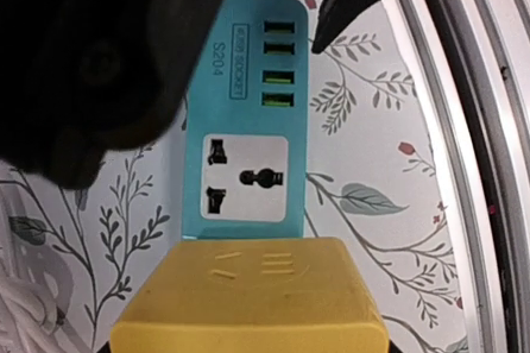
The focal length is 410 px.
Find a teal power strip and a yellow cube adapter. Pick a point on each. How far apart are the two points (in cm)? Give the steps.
Teal power strip: at (248, 89), depth ≈ 16.2 cm
Yellow cube adapter: at (251, 341), depth ≈ 7.5 cm
Gap in the image plane ≈ 6.3 cm
Depth gap = 16.2 - 7.5 = 8.7 cm
Total distance = √(gap in the image plane² + depth gap²) = √(6.3² + 8.7²) = 10.7 cm
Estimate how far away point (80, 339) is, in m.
0.185
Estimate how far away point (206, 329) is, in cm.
7.5
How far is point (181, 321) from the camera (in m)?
0.077
